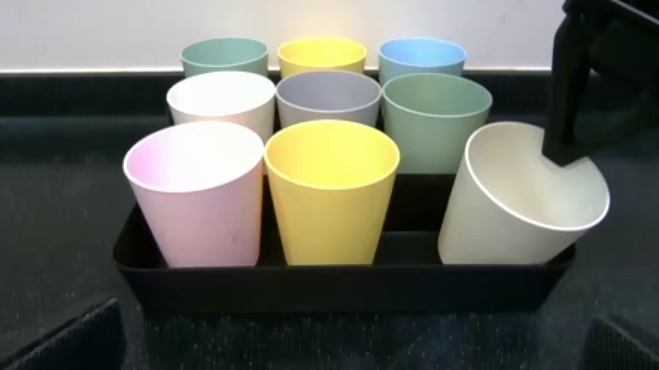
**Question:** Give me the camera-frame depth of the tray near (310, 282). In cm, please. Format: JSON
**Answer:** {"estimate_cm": 26.6}

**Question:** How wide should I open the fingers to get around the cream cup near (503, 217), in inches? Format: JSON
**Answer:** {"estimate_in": 3.1}

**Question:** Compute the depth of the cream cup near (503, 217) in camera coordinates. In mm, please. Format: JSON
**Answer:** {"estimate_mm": 244}

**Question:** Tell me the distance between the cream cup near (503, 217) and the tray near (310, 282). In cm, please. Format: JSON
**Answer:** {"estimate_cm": 10.7}

